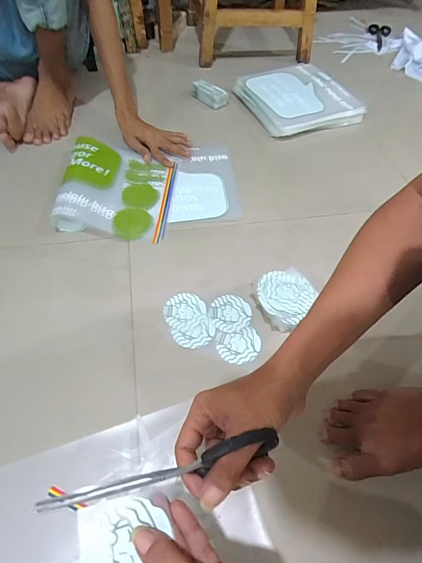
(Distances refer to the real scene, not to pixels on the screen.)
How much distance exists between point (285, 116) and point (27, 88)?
1.978 feet

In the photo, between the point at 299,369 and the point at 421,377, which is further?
the point at 421,377

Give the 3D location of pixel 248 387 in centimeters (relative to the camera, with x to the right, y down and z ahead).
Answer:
(3.6, 9.9, 33.3)

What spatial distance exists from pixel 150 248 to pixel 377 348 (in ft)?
1.352

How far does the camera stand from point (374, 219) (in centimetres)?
38.3

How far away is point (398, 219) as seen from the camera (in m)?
0.366

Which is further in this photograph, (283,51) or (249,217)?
(283,51)

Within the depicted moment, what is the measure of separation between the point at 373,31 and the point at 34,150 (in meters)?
1.156

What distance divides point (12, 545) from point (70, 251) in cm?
41.6

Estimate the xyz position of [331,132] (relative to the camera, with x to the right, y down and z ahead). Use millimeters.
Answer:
(295, -365, 866)

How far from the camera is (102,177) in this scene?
700 millimetres

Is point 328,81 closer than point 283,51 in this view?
Yes

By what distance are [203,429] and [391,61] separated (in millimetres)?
1263

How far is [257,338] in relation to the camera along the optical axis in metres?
0.546

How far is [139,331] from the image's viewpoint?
0.545m

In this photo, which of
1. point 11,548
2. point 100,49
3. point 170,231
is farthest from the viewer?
point 100,49

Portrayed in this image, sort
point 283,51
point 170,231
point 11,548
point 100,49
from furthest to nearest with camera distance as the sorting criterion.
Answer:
1. point 283,51
2. point 100,49
3. point 170,231
4. point 11,548

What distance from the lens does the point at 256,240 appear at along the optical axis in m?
0.657

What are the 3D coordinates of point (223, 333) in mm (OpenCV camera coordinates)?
(20, 81, 550)

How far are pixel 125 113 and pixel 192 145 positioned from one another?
0.528 ft

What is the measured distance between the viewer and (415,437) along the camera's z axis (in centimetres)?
42.1

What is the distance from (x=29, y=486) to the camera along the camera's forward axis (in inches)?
16.73

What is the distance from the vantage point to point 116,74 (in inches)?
29.30
